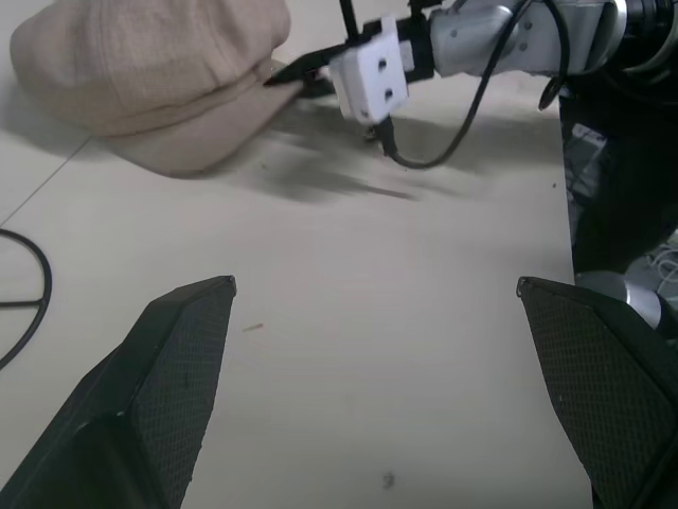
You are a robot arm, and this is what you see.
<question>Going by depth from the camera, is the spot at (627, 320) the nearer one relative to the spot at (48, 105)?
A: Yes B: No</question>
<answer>A</answer>
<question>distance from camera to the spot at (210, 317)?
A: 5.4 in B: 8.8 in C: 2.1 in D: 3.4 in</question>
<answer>D</answer>
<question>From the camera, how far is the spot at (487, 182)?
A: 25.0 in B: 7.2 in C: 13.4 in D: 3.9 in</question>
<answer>C</answer>
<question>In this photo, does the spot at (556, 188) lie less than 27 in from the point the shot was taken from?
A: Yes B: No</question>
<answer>A</answer>
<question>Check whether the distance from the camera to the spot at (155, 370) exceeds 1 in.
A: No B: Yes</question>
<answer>B</answer>
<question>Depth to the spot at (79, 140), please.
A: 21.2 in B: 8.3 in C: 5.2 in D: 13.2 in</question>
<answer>D</answer>
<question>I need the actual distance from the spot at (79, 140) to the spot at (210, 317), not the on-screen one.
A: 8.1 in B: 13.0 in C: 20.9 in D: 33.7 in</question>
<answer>B</answer>
